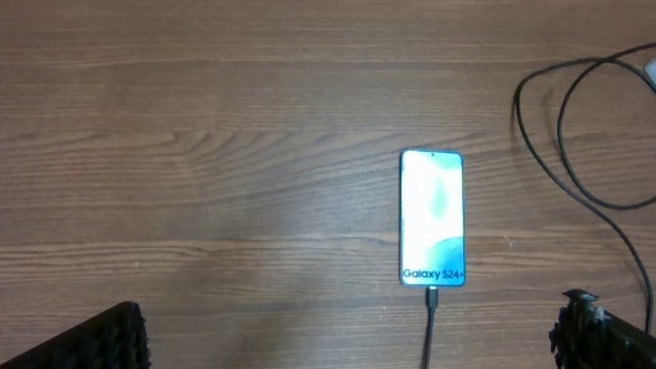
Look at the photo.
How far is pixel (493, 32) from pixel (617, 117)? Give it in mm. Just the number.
199
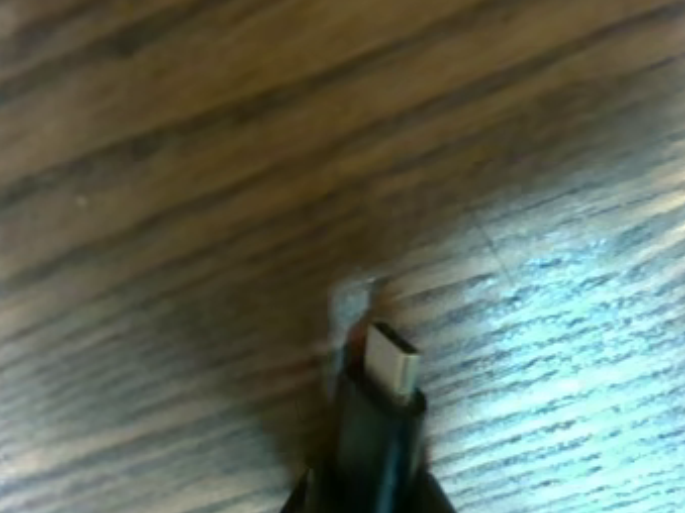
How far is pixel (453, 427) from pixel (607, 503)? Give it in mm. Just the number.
30
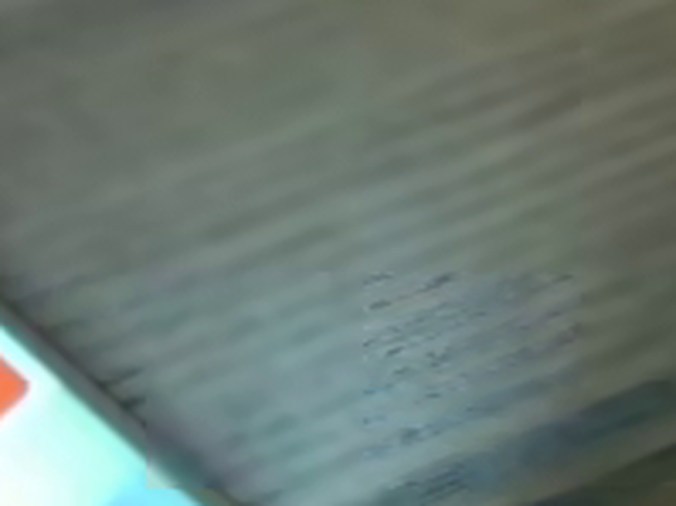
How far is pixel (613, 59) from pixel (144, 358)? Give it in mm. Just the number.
79
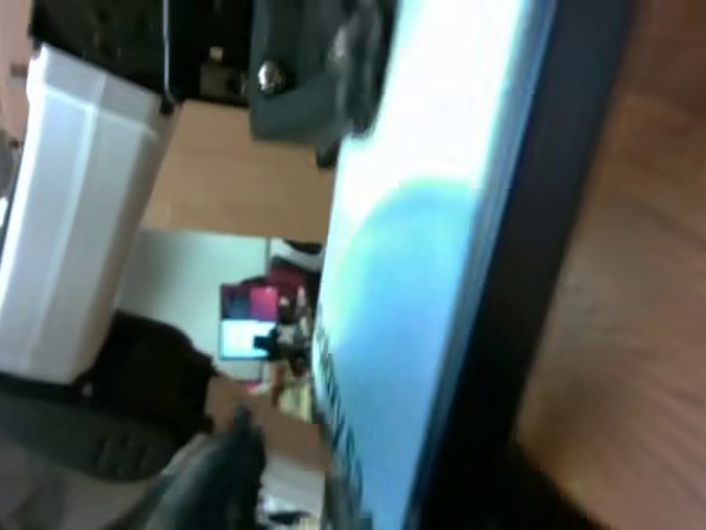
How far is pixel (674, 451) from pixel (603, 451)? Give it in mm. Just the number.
71
